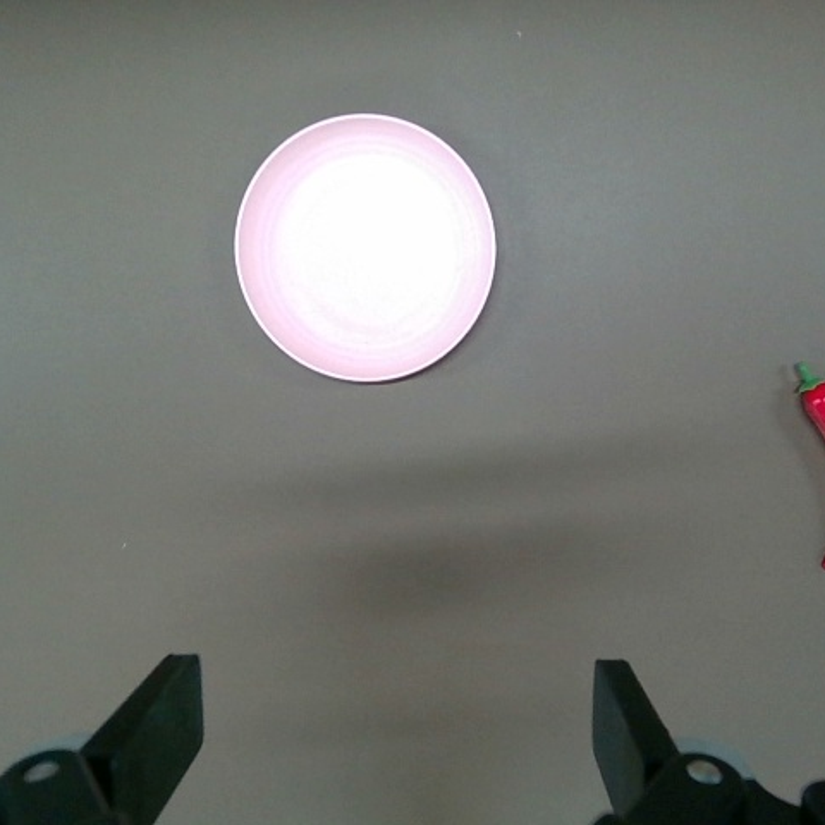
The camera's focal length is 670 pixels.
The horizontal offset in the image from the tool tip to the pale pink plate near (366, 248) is 4.8 cm left.
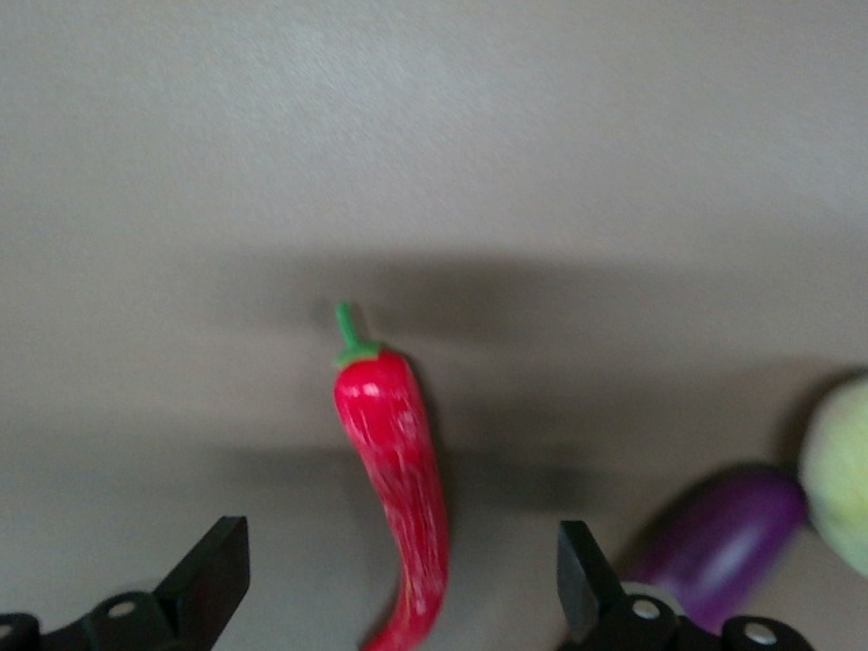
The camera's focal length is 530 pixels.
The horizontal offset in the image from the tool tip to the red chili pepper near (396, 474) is 0.5 cm left.
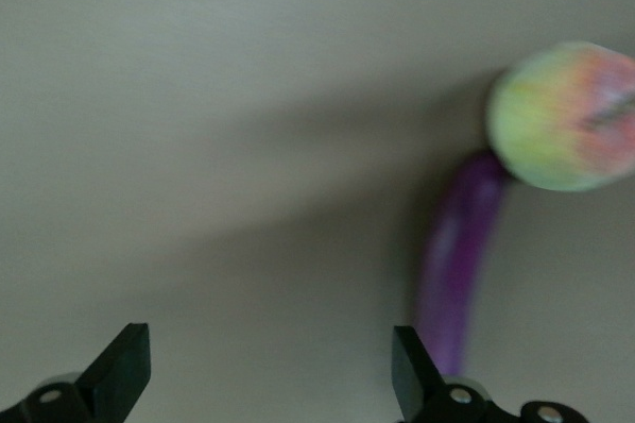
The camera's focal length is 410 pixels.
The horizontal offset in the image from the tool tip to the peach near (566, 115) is 14.6 cm right.
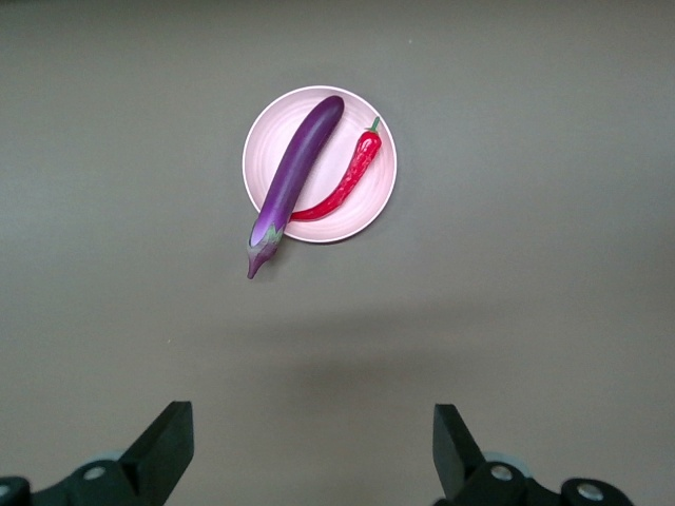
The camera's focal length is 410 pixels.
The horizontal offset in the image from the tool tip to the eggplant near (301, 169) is 3.9 cm left.
